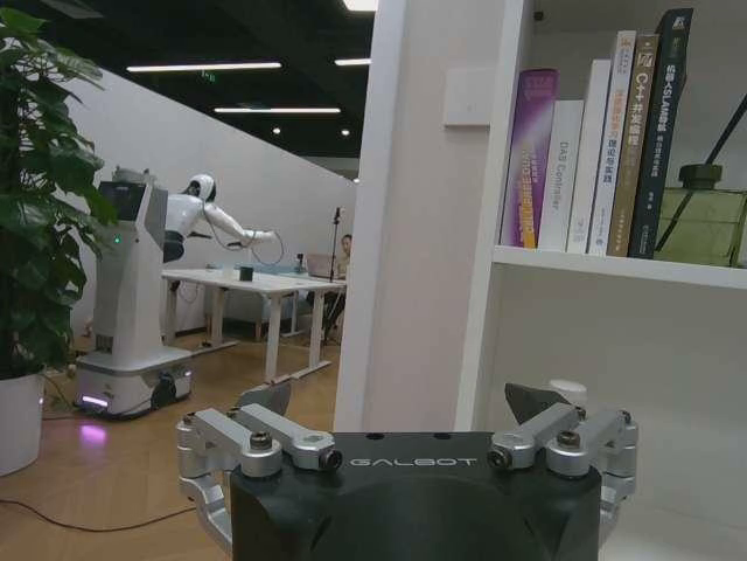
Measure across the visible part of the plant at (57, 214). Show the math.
Actual size ≈ 130.1 cm
Endpoints: (57, 48), (57, 366)
Apparent size = 366 − 48 = 318 px
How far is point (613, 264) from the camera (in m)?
0.451
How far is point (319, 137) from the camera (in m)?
6.709
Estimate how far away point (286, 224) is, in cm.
573.8
